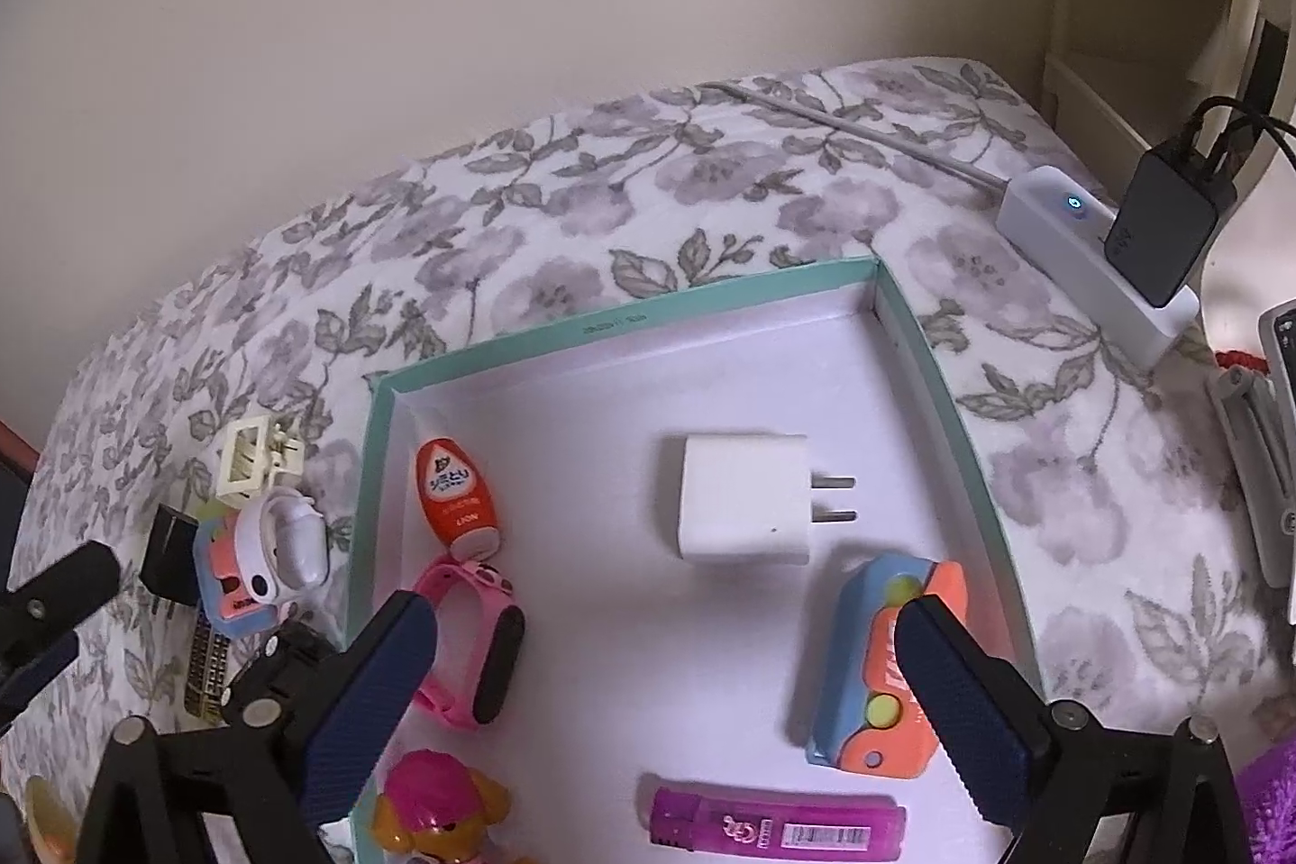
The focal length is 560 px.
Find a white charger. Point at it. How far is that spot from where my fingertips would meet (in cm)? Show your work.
Where the fingertips would meet: pixel (665, 585), depth: about 12.9 cm
White charger: pixel (748, 487), depth: about 17.3 cm
Ahead = object depth - fingertip depth = 17.3 - 12.9 = 4.4 cm
Right of the fingertips: about 2.6 cm
Down from the fingertips: about -1.9 cm
Total distance = sqrt(ahead^2 + right^2 + down^2) = sqrt(4.4^2 + 2.6^2 + (-1.9)^2) = 5.5 cm
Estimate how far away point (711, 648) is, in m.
0.176
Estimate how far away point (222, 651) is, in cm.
21.0
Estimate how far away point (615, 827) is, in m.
0.151
